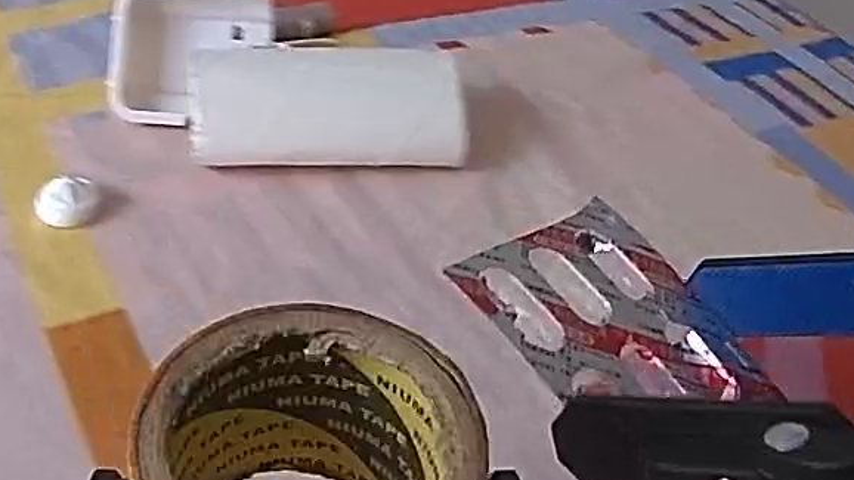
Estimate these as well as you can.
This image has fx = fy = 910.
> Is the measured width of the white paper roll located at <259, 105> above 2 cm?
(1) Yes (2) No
(1) Yes
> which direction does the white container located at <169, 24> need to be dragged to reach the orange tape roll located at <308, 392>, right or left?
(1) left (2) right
(2) right
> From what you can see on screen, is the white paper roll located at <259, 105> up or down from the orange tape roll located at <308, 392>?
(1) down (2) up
(2) up
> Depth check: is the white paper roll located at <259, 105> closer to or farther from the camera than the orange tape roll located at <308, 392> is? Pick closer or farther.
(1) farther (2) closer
(1) farther
